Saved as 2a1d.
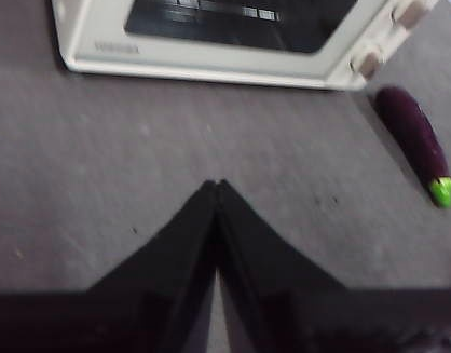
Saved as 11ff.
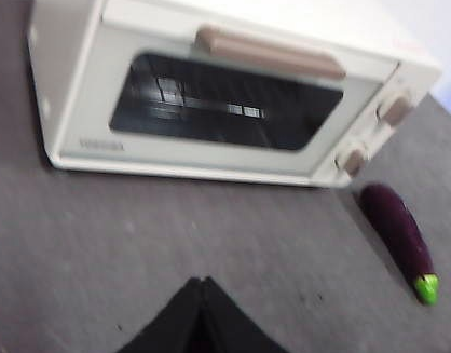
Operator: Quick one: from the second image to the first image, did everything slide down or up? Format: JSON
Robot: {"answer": "up"}
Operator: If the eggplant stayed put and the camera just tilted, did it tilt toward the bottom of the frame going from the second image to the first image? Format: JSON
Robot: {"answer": "yes"}
